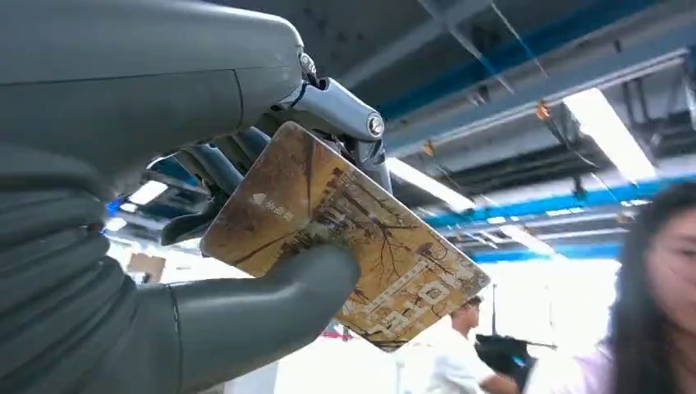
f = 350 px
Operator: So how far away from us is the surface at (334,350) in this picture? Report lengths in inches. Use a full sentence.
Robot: From the lens, the surface at (334,350) is about 17.2 inches away.
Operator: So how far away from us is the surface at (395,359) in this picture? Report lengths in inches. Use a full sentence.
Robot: From the lens, the surface at (395,359) is about 19.5 inches away.
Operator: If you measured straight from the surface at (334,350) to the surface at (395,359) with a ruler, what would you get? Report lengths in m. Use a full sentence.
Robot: Measured in 3D, the distance from the surface at (334,350) to the surface at (395,359) is 0.108 meters.
